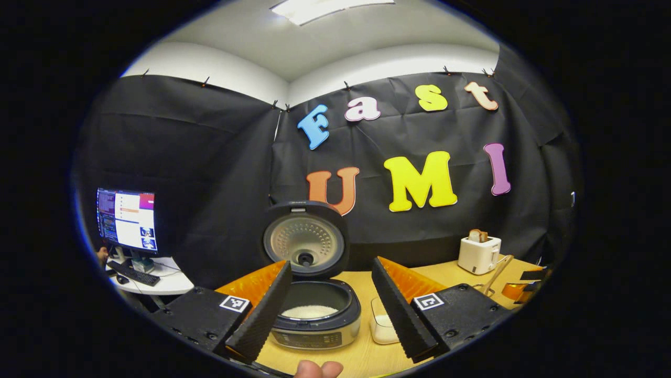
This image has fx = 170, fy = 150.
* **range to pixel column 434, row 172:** 65.2cm
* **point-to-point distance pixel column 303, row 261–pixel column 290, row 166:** 78.7cm
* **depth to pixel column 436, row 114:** 65.9cm
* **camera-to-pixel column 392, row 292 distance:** 8.6cm
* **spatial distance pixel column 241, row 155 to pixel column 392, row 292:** 107.3cm
